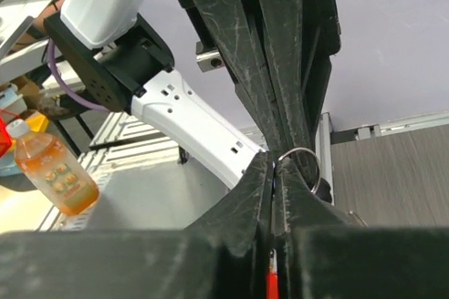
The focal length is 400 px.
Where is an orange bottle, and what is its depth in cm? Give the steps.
Location: (46, 160)
Edge pixels: (13, 121), (86, 208)
Apparent span = √((86 − 13)² + (208 − 121)²) = 114 px
Actual span ≈ 20.1 cm
Depth = focal length × actual span ÷ apparent span = 400 × 20.1 ÷ 114 = 70.5 cm
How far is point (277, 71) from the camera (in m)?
0.154
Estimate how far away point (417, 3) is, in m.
0.632
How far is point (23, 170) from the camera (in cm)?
67.3
